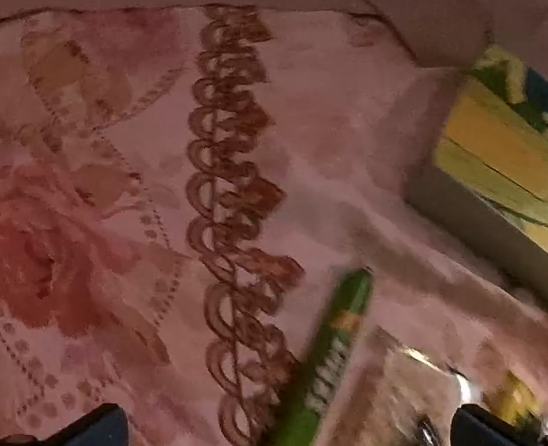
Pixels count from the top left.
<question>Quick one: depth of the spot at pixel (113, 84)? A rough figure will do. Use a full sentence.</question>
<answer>In this image, the depth of the spot at pixel (113, 84) is roughly 27 centimeters.</answer>
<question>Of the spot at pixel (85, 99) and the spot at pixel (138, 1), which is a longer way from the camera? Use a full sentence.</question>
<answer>Of the spot at pixel (85, 99) and the spot at pixel (138, 1), the camera is farther from the spot at pixel (138, 1).</answer>
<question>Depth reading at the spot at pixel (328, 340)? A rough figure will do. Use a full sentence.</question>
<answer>The range from the camera to the spot at pixel (328, 340) is 23 centimeters.</answer>
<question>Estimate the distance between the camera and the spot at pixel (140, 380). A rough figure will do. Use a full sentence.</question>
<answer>The camera sees the spot at pixel (140, 380) at a depth of 20 centimeters.</answer>
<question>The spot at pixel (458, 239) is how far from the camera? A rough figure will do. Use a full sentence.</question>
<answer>In this image, the depth of the spot at pixel (458, 239) is roughly 31 centimeters.</answer>
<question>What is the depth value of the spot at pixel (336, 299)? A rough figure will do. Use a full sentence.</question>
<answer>The camera is separated from the spot at pixel (336, 299) by 25 centimeters.</answer>
